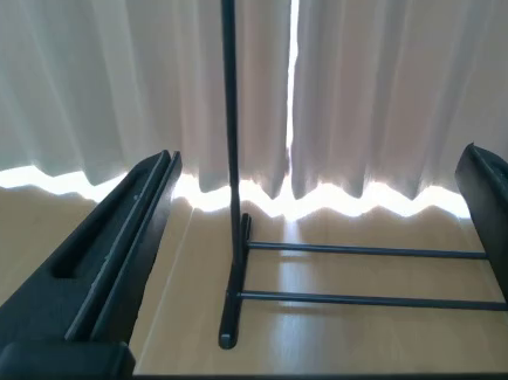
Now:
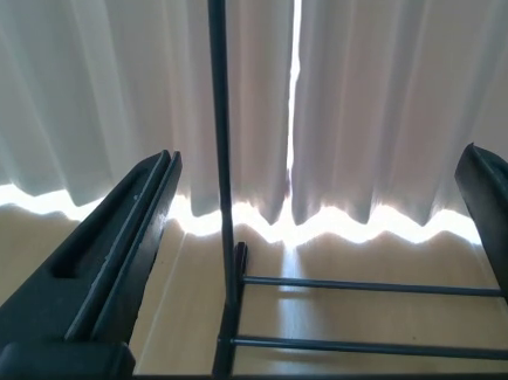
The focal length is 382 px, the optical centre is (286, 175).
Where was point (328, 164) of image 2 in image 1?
[324, 142]
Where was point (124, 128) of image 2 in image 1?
[139, 110]
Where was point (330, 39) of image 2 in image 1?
[324, 26]
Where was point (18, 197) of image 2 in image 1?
[37, 177]
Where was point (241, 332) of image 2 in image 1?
[246, 288]
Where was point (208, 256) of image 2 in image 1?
[216, 228]
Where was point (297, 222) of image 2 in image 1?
[297, 197]
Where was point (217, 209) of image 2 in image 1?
[224, 188]
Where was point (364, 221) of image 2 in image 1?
[358, 196]
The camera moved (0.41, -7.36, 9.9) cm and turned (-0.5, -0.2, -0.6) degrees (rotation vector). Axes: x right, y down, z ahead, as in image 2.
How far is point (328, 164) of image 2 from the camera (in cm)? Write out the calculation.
In image 1: (324, 142)
Lens distortion: small
Corrected for the turn = (324, 142) rotated by (0.5, 0.2, 0.6) degrees = (326, 139)
Disparity in y = 139 - 164 = -25 px
Pixels from centre = 139 - 175 = -36 px
Depth = (focal length × move down - pixels from centre × move ahead) / disparity = (382 × (-7.36) - (-36) × 9.9) / (-25) = (-2811.52 - (-356.4)) / (-25) = -2455.12 / (-25) = 98.2 cm
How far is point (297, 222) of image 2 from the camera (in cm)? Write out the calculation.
In image 1: (297, 197)
Lens distortion: small
Corrected for the turn = (297, 197) rotated by (0.5, 0.2, 0.6) degrees = (298, 194)
Disparity in y = 194 - 222 = -28 px
Pixels from centre = 194 - 175 = 19 px
Depth = (focal length × move down - pixels from centre × move ahead) / disparity = (382 × (-7.36) - 19 × 9.9) / (-28) = (-2811.52 - 188.1) / (-28) = -2999.62 / (-28) = 107.1 cm
